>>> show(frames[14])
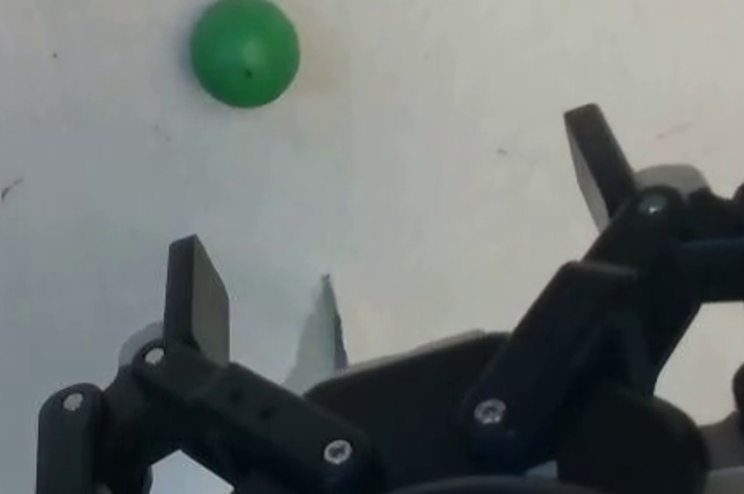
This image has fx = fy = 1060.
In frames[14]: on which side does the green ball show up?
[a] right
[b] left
b
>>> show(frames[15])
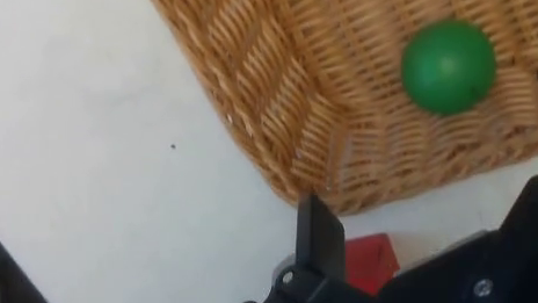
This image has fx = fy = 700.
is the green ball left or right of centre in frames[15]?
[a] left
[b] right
b
